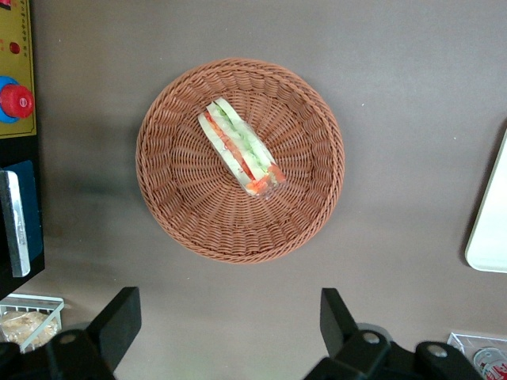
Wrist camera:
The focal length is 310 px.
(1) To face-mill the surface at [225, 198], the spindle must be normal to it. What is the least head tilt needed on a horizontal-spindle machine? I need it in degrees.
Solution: 88°
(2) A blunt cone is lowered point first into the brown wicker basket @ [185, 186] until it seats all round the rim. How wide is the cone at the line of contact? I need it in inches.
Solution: 10.8 inches
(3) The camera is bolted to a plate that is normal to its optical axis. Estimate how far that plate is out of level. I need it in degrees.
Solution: 17°
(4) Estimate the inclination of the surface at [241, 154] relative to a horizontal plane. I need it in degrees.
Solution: 40°
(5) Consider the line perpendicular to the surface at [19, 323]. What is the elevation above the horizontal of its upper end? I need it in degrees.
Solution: 56°
